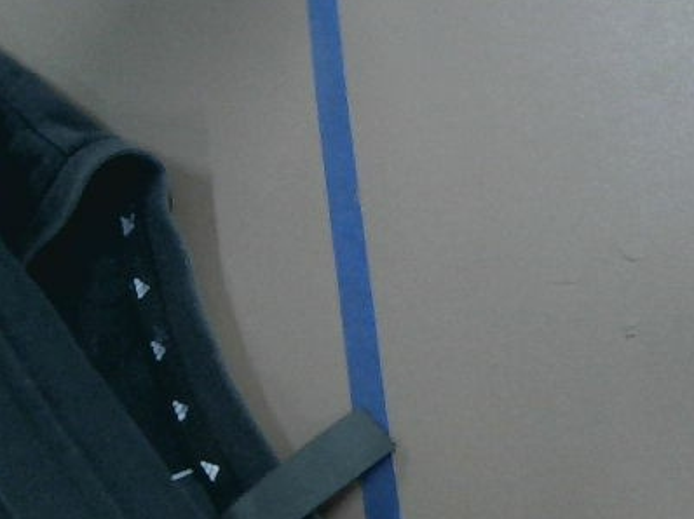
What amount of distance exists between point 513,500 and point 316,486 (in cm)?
5.4

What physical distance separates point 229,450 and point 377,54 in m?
0.13

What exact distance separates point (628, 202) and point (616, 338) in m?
0.04

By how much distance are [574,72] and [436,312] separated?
0.08 m

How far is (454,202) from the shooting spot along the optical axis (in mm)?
236

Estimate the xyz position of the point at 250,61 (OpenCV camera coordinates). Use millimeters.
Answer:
(-31, -64, 264)

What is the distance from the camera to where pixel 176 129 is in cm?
26.5

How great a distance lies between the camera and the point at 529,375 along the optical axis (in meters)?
0.22

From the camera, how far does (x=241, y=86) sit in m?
0.26

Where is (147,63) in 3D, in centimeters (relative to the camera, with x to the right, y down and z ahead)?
(-6.6, -6.5, 27.3)

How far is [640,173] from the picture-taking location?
0.22 metres

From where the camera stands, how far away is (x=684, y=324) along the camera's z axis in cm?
21.2

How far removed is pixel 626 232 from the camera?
0.22m

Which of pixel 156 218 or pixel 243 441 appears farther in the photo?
pixel 156 218

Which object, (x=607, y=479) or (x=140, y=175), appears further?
(x=140, y=175)

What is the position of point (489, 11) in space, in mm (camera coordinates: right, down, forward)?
(44, -76, 247)

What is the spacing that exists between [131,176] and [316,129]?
0.06 meters

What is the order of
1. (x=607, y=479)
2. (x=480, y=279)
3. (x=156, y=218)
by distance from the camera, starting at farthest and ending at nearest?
(x=156, y=218)
(x=480, y=279)
(x=607, y=479)

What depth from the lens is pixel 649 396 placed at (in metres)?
0.21

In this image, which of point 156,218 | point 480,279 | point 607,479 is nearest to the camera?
point 607,479

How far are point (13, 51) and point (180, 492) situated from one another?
0.17m

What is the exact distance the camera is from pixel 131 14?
279mm

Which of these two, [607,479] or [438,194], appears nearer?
[607,479]
